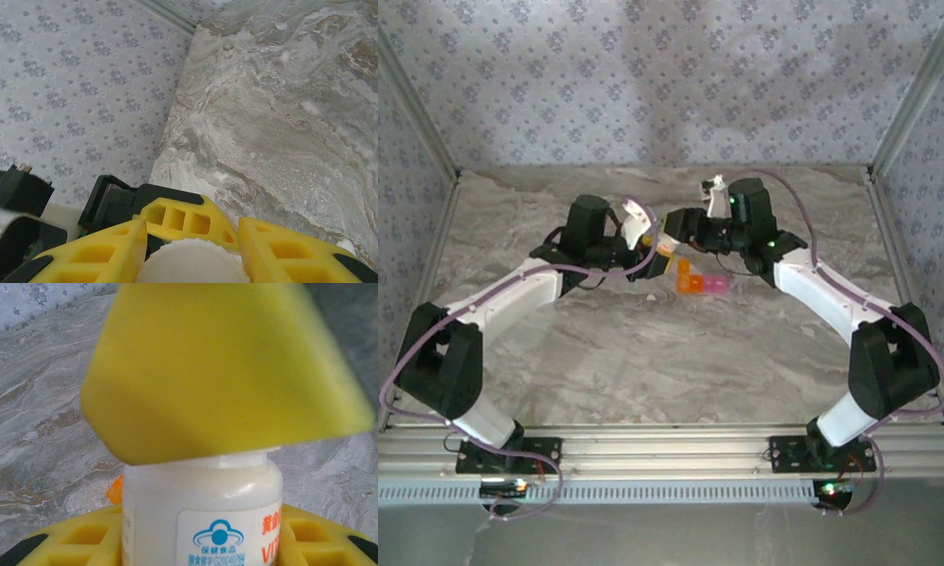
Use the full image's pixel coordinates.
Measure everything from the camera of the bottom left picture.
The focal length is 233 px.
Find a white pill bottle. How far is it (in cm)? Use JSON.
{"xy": [201, 489], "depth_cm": 5.0}
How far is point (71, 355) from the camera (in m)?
0.406
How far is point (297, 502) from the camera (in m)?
0.323
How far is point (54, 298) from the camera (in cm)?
48.1
